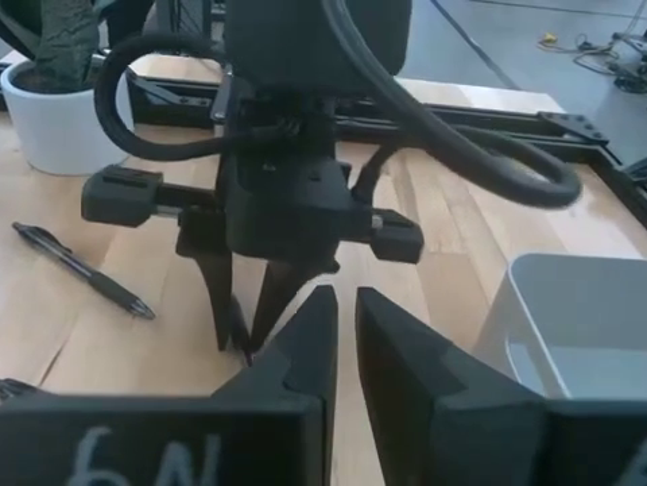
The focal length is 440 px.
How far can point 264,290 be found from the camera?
0.834ft

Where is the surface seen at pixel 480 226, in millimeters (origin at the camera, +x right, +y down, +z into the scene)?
(142, -15, 403)

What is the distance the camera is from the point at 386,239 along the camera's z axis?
0.827ft

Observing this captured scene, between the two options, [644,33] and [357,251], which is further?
[644,33]

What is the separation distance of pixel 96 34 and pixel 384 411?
368 millimetres

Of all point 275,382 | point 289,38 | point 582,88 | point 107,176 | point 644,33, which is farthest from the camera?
point 644,33

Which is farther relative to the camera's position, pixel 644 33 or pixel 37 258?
pixel 644 33

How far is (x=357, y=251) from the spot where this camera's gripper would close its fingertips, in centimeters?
24.5

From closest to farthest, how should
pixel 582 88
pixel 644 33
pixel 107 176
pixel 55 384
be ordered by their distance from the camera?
1. pixel 107 176
2. pixel 55 384
3. pixel 582 88
4. pixel 644 33

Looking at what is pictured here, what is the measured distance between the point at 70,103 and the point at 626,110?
136.75 inches

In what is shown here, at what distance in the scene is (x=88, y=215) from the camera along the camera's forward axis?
206 mm

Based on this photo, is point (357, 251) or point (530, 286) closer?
point (530, 286)

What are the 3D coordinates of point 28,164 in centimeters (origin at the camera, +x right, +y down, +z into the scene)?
(-26.8, -7.2, 37.4)

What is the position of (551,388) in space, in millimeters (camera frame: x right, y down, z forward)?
(100, 64, 197)

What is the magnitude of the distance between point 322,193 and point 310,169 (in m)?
0.020

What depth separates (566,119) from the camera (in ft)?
1.820

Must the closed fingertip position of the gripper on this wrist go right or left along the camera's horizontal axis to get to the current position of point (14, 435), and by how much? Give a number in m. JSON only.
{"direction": "left", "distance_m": 0.027}

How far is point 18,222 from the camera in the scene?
323 millimetres

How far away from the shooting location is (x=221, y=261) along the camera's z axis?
9.27 inches

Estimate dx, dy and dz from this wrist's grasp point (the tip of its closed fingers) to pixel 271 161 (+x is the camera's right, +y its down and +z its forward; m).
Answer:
(-0.028, -0.056, 0.091)

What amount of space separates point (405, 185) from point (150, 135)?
0.263 meters

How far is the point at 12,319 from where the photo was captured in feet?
0.855

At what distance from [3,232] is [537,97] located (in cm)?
66.2

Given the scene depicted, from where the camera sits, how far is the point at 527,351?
21.8 centimetres

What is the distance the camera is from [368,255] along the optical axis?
1.157ft

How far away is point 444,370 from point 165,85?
0.496 m

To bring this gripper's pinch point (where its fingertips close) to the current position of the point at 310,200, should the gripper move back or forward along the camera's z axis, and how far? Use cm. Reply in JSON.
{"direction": "forward", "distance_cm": 7.1}
